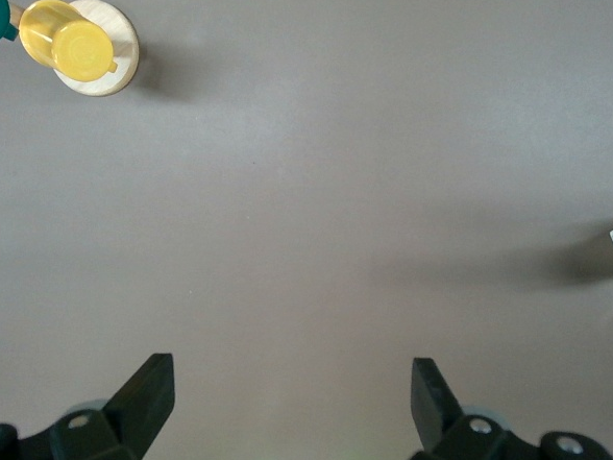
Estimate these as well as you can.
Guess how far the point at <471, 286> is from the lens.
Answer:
23.8 inches
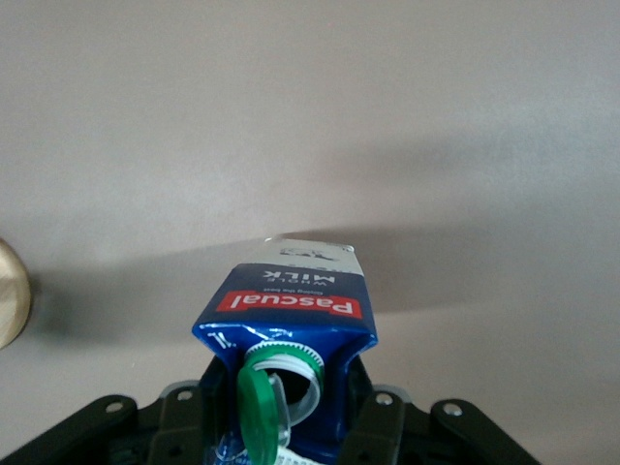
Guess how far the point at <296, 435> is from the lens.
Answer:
5.5 inches
